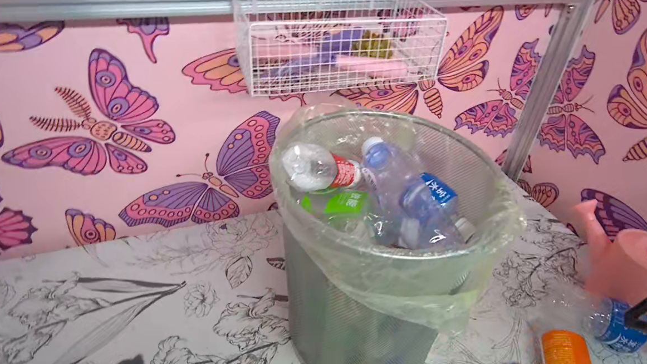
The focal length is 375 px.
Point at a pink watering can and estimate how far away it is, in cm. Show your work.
Position in the image: (628, 259)
Edge pixels: (597, 296), (636, 229)
Size in the image = √((636 - 597)² + (296 - 229)²) = 78 px
True size ≈ 12.0 cm
Depth = focal length · true size / size in the image = 375 · 12.0 / 78 = 57.7 cm
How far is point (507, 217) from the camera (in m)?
0.355
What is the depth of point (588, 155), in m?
0.788
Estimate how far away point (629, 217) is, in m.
0.724
